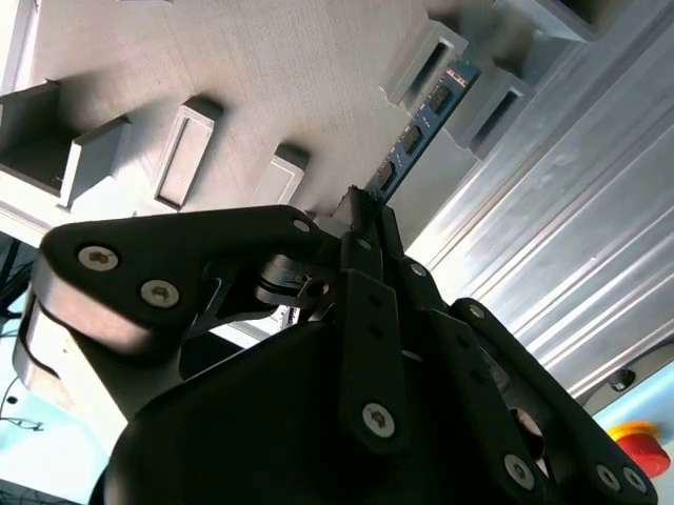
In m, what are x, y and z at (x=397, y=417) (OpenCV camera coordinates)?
(0.010, 0.028, 0.069)

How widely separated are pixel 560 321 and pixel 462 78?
197 millimetres

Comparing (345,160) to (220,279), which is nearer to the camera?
(220,279)

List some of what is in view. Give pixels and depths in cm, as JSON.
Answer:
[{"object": "grey holder", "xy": [189, 156], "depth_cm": 20.4}]

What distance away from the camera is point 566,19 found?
0.143m

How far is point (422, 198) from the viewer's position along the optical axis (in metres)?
0.222

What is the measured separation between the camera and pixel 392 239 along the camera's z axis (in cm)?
14.6

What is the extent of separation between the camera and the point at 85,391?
74 mm

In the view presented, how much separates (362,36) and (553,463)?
0.561ft

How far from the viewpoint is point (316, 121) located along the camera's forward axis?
0.202 meters

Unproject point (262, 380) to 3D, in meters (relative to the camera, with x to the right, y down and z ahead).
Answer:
(-0.013, 0.023, 0.072)

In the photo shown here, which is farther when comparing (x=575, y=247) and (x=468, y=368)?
(x=575, y=247)

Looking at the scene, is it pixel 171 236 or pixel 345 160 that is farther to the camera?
pixel 345 160

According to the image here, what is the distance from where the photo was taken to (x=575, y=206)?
0.740 ft

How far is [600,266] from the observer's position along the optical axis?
246 mm

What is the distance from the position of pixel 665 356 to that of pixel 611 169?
0.423 feet

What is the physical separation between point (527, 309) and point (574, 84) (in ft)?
0.447

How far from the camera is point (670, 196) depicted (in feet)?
0.726
